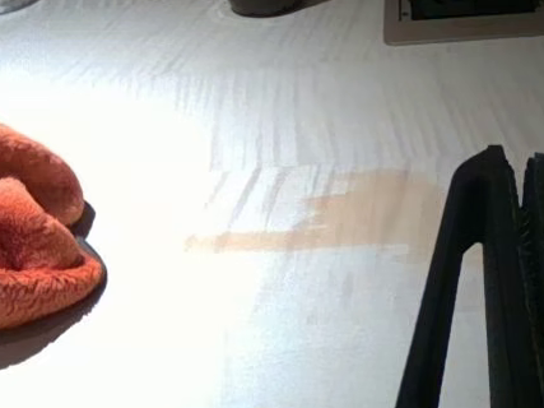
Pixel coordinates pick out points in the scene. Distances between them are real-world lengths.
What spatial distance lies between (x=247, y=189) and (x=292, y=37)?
0.192 meters

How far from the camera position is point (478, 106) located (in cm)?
51.2

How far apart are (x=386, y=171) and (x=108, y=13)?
0.344 m

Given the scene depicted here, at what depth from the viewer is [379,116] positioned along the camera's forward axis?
0.524m

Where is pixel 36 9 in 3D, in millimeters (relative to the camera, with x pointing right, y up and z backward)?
(-189, 162, -748)

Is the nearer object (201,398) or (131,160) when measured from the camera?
(201,398)

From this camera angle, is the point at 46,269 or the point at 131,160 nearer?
the point at 46,269

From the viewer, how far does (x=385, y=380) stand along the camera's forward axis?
34.9cm

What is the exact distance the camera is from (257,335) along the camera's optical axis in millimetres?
385

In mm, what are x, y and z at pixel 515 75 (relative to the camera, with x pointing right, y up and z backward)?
(163, 87, -538)

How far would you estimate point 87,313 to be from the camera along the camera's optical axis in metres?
0.421

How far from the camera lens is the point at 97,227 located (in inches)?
18.71

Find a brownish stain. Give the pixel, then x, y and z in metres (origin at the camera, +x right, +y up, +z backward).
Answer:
[336,214], at (0.036, -0.006, -0.449)

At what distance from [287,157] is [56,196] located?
12.7 centimetres

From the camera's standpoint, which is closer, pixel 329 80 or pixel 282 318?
pixel 282 318

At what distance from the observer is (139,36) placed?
0.673 m

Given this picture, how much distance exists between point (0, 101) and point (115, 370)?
295 millimetres

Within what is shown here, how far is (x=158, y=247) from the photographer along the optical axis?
0.453 m
